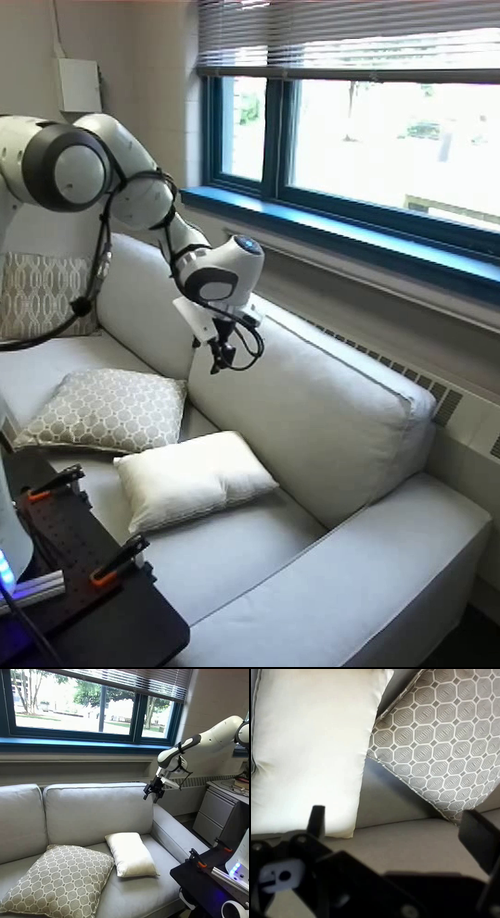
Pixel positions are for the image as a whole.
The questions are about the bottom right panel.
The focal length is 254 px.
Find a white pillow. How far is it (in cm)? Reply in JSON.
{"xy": [311, 748], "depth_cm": 50.7}
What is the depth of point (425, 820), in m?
0.794
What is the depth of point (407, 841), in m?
0.652
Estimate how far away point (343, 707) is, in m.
0.494
